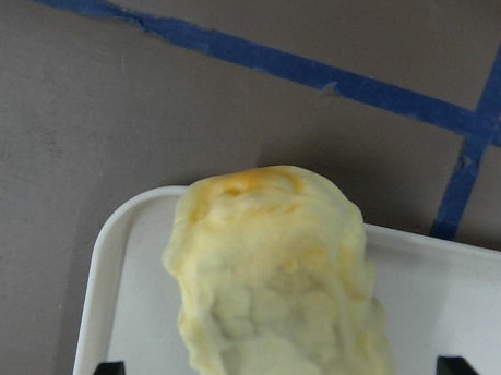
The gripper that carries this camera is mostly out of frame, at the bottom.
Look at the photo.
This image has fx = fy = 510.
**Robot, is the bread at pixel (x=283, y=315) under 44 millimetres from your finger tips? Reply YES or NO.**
YES

